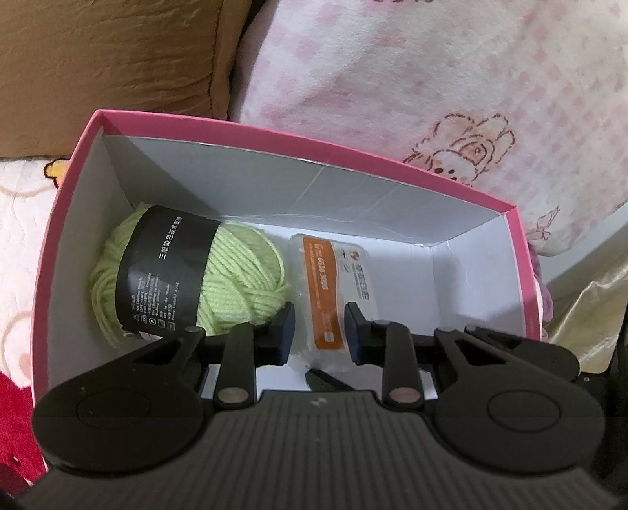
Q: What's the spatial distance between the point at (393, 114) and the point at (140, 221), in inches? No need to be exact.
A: 7 in
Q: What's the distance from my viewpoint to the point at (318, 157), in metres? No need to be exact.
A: 0.15 m
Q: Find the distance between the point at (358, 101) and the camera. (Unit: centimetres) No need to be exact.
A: 19 cm
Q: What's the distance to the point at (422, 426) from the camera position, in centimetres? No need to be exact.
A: 5 cm
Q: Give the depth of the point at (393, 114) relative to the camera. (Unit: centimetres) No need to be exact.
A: 20 cm
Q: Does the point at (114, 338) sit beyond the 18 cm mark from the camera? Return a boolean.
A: false
